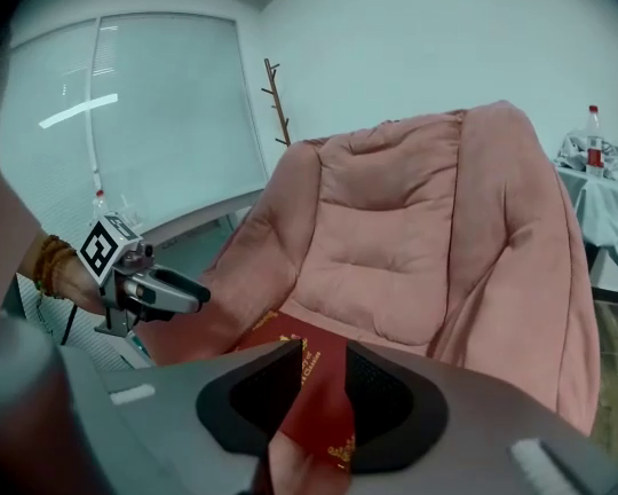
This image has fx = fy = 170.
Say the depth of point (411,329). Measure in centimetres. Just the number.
26.2
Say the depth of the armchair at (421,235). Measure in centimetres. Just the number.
29.6
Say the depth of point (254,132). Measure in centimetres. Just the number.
131.3
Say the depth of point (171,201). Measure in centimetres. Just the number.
97.7
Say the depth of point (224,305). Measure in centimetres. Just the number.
34.9
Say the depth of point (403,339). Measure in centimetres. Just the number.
27.1
